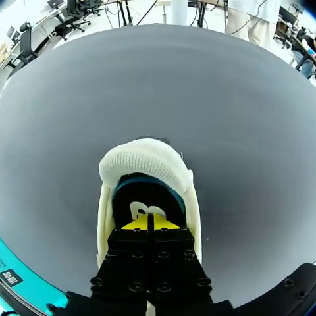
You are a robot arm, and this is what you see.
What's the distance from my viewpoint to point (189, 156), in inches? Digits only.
7.0
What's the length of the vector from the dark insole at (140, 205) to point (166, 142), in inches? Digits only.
4.0
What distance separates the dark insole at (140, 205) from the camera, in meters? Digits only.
0.101
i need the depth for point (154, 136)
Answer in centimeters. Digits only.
18.4
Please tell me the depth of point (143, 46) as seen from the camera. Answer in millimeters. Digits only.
227
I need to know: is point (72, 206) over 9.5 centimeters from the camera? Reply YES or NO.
YES.
